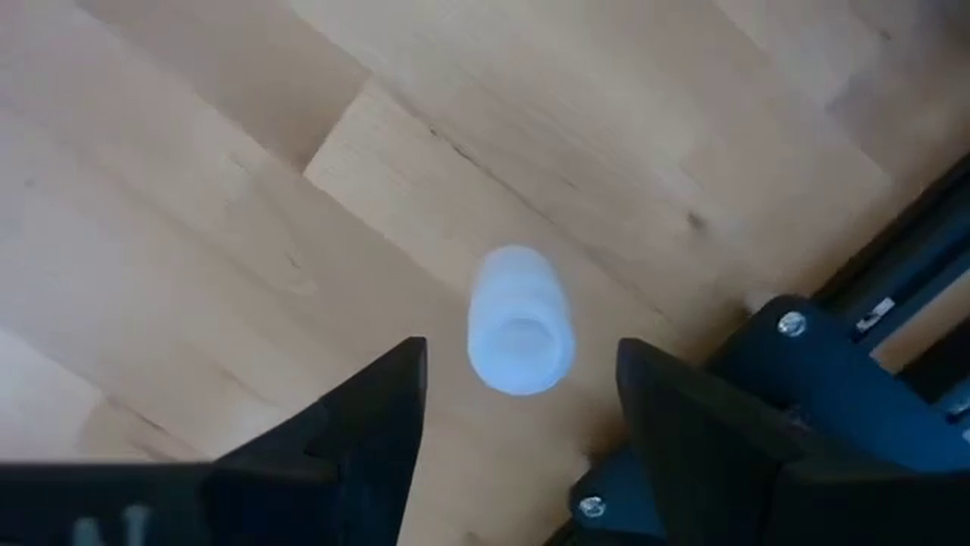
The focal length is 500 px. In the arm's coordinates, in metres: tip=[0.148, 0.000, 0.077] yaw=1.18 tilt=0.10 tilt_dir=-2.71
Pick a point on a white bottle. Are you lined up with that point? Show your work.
White bottle: pixel (520, 328)
Spot straight below the gripper: (529, 295)
Error right in the image: about -0.002 m
Error up in the image: about -0.007 m
Image right, in the arm's axes = (cos(yaw), sin(yaw)) = (cos(1.18), sin(1.18)) = (0.381, 0.925)
Image up, in the arm's axes = (-sin(yaw), cos(yaw)) = (-0.925, 0.381)
Move = error right * image right + error up * image up = -0.002 * (0.381, 0.925) + (-0.007) * (-0.925, 0.381) = (0.006, -0.005) m
Goal = tip + move = (0.148, 0.000) + (0.006, -0.005) = (0.154, -0.005) m
Distance to move = sqrt(0.006^2 + (-0.005)^2) = 0.008 m
Lined up (within 0.02 m)? 0.008 < 0.02, so yes
